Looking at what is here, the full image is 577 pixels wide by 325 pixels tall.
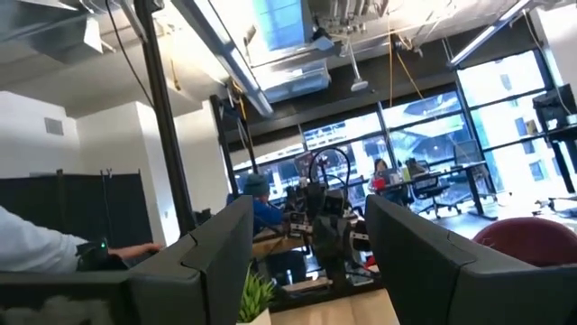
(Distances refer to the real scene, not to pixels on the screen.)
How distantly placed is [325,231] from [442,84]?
5210 millimetres

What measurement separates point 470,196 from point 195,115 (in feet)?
14.84

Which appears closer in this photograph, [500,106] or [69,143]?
[69,143]

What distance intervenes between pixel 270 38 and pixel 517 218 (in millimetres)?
3759

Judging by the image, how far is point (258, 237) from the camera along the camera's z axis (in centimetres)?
212.8

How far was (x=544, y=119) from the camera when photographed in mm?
4063

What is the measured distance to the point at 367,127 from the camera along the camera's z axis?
5076 millimetres

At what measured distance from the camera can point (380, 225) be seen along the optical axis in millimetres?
93

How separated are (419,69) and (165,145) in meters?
5.11

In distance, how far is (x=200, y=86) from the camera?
4271 mm

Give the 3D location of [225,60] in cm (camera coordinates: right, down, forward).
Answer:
(-70.7, -118.4, 338.7)

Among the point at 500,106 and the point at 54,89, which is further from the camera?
the point at 500,106

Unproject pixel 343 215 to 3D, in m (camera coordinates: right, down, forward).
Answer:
(0.121, 0.114, 0.638)

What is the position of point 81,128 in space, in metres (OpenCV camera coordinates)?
(-2.855, -0.473, 4.046)

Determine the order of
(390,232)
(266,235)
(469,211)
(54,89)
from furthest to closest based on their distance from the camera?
(469,211) > (54,89) > (266,235) > (390,232)

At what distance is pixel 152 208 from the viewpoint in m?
3.81

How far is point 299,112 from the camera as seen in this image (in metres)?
5.20

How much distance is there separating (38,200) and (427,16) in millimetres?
5208

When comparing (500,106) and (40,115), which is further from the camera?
(500,106)

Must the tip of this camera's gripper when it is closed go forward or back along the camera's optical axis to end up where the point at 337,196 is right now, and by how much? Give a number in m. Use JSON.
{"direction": "forward", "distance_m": 0.531}

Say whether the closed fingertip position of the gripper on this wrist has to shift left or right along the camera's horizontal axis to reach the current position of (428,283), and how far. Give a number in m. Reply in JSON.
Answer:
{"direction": "right", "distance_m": 0.023}

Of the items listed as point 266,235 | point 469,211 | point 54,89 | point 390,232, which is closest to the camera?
point 390,232

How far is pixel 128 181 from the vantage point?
12.420 feet

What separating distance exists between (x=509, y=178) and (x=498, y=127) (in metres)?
0.82

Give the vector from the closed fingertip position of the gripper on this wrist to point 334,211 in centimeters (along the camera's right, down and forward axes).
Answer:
(9.3, 8.7, 52.9)

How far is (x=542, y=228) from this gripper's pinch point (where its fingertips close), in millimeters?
336

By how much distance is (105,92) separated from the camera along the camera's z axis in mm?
3808
